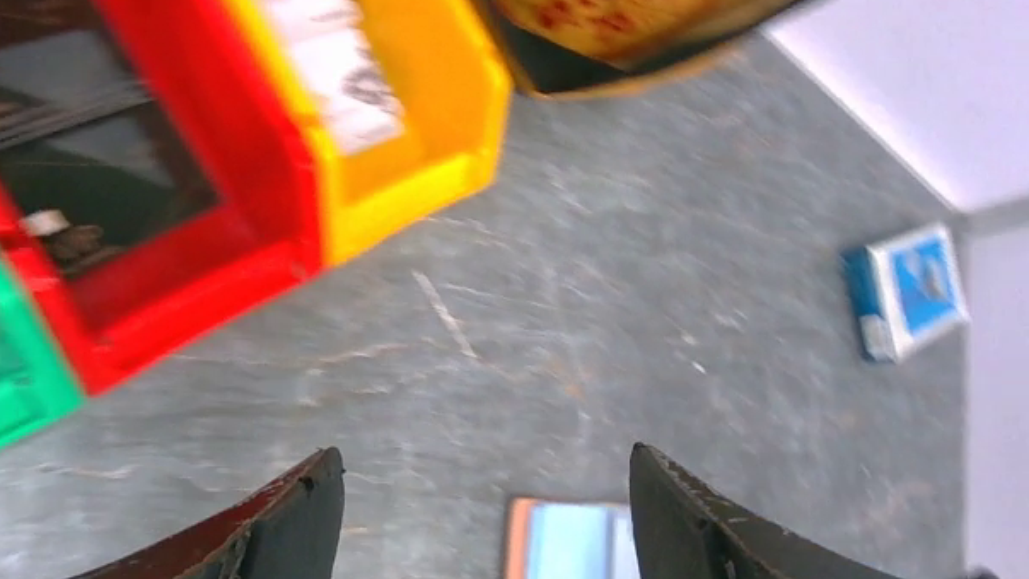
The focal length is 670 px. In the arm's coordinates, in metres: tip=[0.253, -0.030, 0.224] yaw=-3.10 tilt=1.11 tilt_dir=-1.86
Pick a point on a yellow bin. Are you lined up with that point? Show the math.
Yellow bin: pixel (442, 64)
Where the gripper would land if lowered straight down: (243, 467)
Gap right in the image: about 0.079 m
Gap up in the image: about 0.213 m
Image right, in the arm's axes = (cos(yaw), sin(yaw)) = (cos(-3.10), sin(-3.10)) = (-0.999, -0.042)
Image up, in the arm's axes = (-sin(yaw), cos(yaw)) = (0.042, -0.999)
Move = gap right * image right + gap up * image up = 0.079 * (-0.999, -0.042) + 0.213 * (0.042, -0.999) = (-0.070, -0.216) m
Goal = tip + move = (0.253, -0.030) + (-0.070, -0.216) = (0.183, -0.246) m
Distance to move = sqrt((-0.070)^2 + (-0.216)^2) = 0.227 m
Lined up (within 0.02 m)? 0.227 >= 0.02, so no
